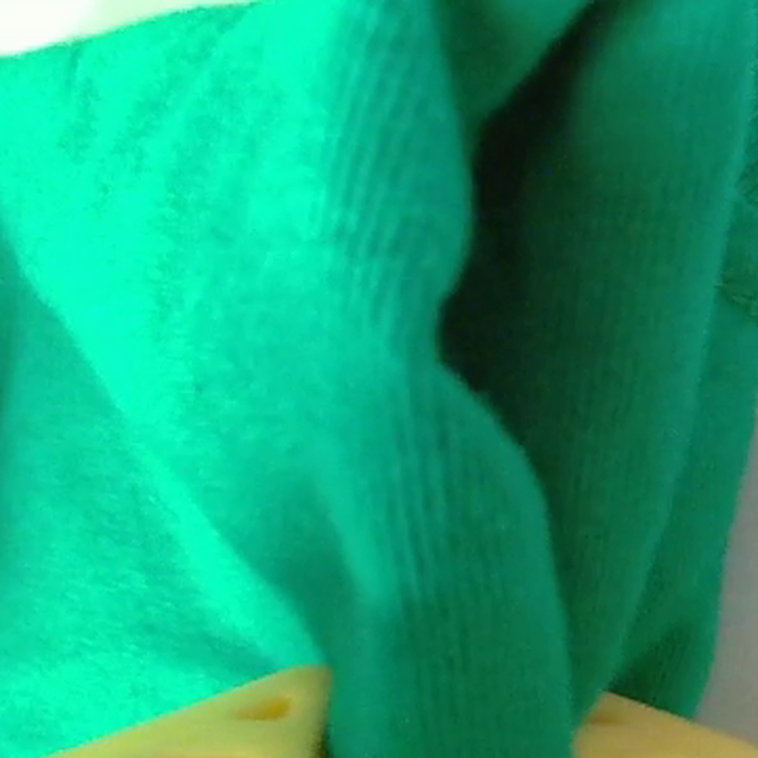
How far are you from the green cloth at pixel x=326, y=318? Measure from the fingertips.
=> 0.052 m
